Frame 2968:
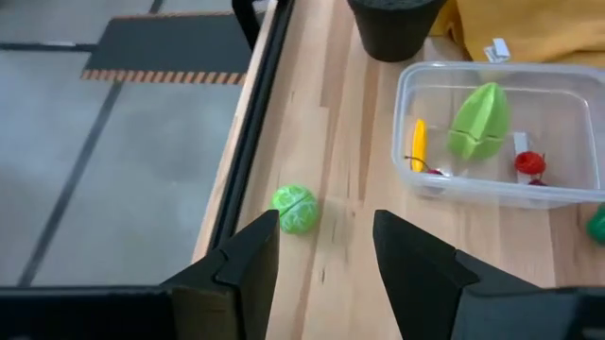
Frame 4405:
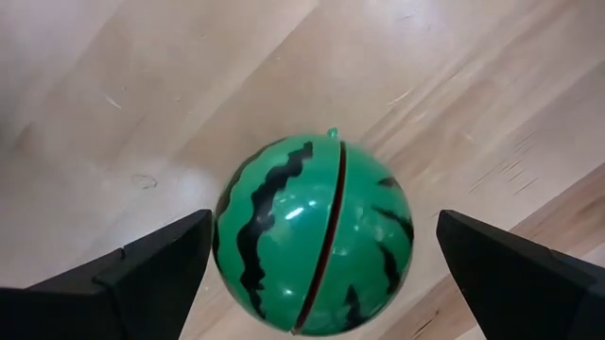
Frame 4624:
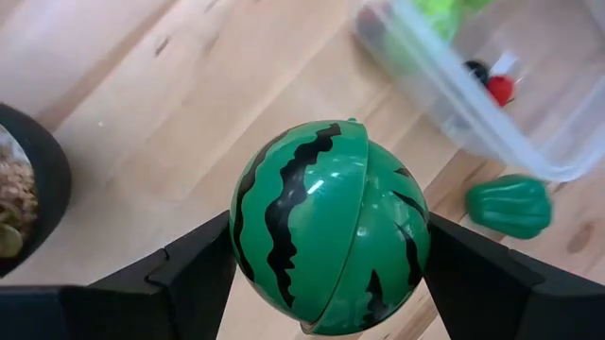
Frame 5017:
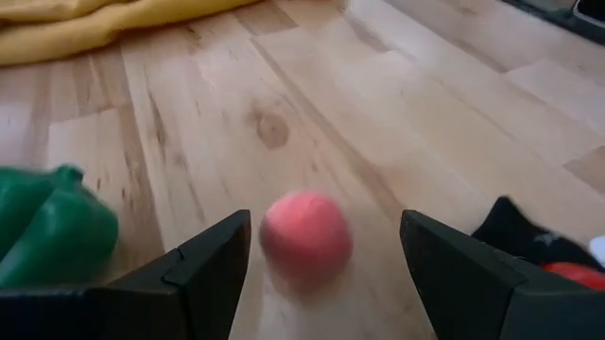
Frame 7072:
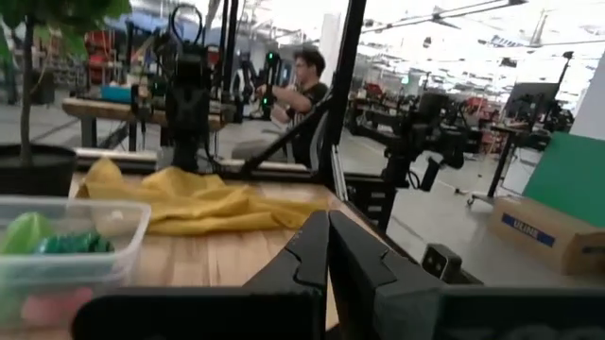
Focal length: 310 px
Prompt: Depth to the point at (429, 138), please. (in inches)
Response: 30.3

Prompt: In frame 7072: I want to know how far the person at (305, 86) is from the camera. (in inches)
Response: 85.6

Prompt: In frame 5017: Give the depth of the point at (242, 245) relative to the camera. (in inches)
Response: 3.6

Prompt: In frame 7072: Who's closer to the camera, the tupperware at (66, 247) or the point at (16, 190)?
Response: tupperware at (66, 247)

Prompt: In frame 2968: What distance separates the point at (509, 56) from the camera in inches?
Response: 14.0

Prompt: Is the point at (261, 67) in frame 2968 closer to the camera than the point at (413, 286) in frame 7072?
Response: No.

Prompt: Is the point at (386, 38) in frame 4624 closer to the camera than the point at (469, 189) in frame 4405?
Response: No.

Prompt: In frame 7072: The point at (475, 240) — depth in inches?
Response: 109.1

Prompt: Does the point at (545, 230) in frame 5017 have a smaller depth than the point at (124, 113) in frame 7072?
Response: Yes.

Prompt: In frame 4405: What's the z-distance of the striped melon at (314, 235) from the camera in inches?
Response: 3.3

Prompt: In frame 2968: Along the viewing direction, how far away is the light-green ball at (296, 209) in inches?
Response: 12.2

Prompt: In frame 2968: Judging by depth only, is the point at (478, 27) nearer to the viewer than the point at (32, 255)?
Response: Yes.

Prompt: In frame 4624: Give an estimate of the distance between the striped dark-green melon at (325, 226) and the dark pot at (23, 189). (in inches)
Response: 6.1

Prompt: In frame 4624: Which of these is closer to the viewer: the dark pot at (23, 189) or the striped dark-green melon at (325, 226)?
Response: striped dark-green melon

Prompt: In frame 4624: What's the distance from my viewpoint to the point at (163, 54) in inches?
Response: 7.7

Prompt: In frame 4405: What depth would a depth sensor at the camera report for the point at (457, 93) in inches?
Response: 4.7

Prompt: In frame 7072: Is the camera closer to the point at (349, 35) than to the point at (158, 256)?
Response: No.

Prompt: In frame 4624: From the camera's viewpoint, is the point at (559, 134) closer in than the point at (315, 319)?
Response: No.

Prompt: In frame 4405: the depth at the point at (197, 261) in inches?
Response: 3.6

